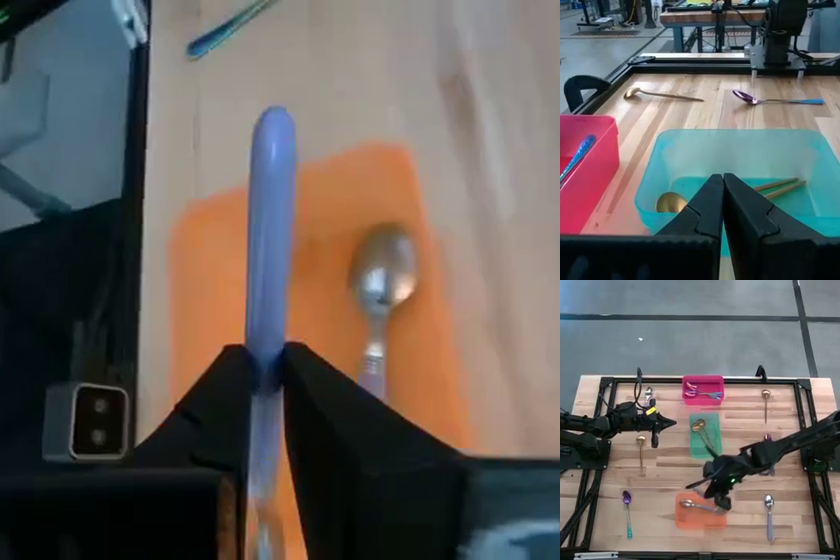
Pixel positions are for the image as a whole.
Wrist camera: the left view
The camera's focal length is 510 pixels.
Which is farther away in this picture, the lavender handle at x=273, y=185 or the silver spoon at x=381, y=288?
My answer is the silver spoon.
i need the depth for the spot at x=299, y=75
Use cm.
Around 33.9 centimetres.
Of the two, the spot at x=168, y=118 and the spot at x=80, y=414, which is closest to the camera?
The spot at x=80, y=414 is closest.
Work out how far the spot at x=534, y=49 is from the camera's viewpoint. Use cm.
Looks like 27.9 centimetres.
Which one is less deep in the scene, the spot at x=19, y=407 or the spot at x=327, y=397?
The spot at x=327, y=397 is in front.
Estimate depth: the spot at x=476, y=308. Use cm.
Roughly 25.6 centimetres from the viewpoint.
